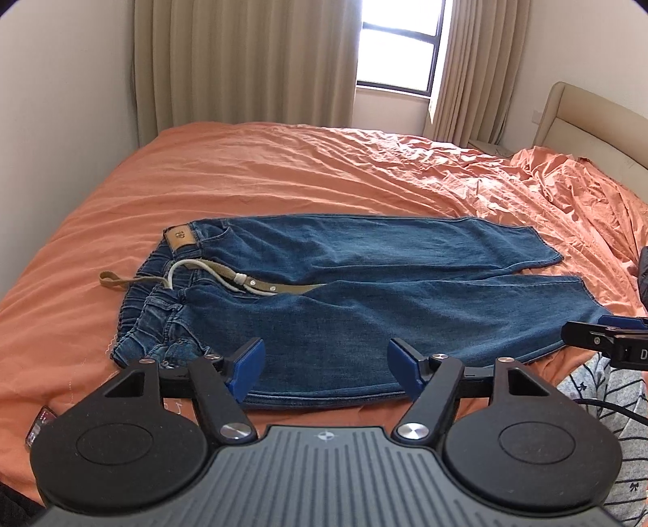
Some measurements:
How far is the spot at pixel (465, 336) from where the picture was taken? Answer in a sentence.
The estimated depth of the spot at pixel (465, 336) from the camera is 0.413 metres.
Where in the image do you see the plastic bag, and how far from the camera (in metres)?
I don't see any plastic bag in this image.
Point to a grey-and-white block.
The camera can't see the grey-and-white block from here.
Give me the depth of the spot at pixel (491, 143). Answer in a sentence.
From the look of it, the spot at pixel (491, 143) is 1.985 metres from the camera.
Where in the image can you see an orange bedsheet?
(284, 174)
